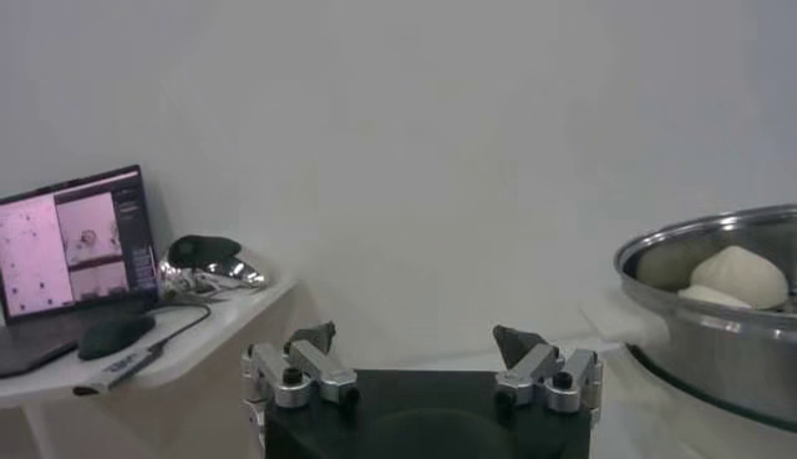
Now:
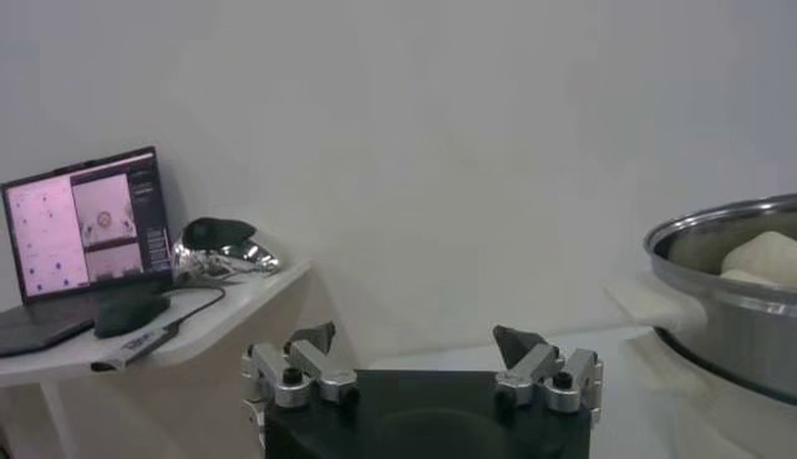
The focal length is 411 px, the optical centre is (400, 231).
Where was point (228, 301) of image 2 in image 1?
[213, 319]
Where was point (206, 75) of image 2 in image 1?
[190, 94]
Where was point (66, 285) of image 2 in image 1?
[50, 304]
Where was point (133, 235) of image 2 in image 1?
[119, 253]
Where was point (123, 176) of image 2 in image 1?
[108, 194]
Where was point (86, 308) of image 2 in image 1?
[70, 329]
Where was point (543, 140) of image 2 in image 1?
[523, 155]
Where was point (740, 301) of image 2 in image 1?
[701, 319]
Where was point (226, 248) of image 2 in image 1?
[211, 266]
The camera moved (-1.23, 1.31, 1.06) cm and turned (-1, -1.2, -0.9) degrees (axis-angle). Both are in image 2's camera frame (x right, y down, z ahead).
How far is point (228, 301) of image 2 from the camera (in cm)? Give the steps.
Match in image 1: (213, 319)
Lens distortion: small
Without the rotation = (213, 319) rotated by (1, 1.2, 0.9) degrees = (223, 308)
Disparity in y = 308 − 301 = 7 px, too small to triangulate
Estimated depth ≈ 56.4 cm
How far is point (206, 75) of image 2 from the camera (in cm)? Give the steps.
Match in image 1: (190, 94)
Lens distortion: small
Without the rotation = (190, 94) rotated by (1, 1.2, 0.9) degrees = (202, 84)
Disparity in y = 84 − 75 = 9 px, too small to triangulate
Estimated depth ≈ 72.6 cm
